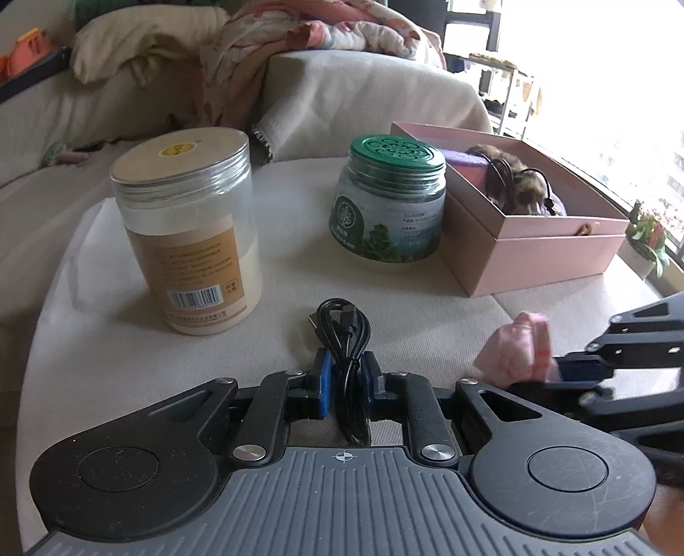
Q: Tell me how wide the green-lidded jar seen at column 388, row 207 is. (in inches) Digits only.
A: 3
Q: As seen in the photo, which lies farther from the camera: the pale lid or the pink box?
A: pink box
